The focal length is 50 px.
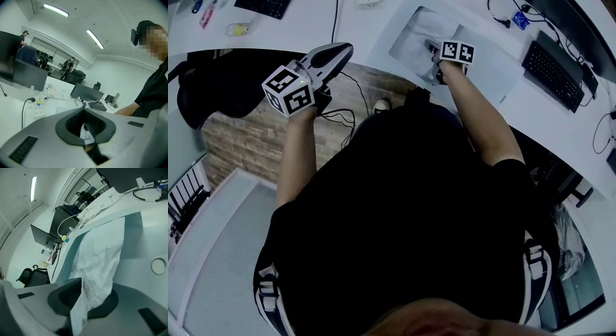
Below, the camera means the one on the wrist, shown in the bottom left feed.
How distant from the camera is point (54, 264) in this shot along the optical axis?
564 mm

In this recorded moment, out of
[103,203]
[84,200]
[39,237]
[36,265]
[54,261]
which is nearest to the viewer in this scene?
[103,203]

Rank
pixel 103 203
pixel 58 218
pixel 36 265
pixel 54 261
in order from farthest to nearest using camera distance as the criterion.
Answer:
1. pixel 36 265
2. pixel 54 261
3. pixel 58 218
4. pixel 103 203

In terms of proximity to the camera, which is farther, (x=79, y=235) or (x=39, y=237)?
(x=39, y=237)

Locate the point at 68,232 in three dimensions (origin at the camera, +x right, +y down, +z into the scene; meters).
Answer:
(-0.191, -0.249, 0.632)

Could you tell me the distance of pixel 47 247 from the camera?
3.254ft

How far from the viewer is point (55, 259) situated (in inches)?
24.76

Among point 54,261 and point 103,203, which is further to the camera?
point 54,261

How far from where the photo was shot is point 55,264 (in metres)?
0.531

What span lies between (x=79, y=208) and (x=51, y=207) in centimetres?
224.6

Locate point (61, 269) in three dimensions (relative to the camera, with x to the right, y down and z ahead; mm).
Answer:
(-75, 59, 166)

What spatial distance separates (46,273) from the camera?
81.3 centimetres

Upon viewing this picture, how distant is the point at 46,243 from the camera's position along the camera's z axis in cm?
80.5

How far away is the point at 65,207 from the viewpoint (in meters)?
0.980

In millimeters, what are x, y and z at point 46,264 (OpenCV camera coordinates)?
(-558, 188, 692)

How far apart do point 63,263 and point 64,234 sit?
0.624 metres

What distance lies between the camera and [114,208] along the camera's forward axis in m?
0.190

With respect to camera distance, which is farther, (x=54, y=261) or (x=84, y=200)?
(x=84, y=200)

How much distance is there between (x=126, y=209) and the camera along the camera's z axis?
0.220 feet

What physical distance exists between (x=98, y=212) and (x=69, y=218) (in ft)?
0.967

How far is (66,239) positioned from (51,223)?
15.33 inches

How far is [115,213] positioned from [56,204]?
3.947 m

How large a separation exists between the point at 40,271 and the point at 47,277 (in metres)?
0.253
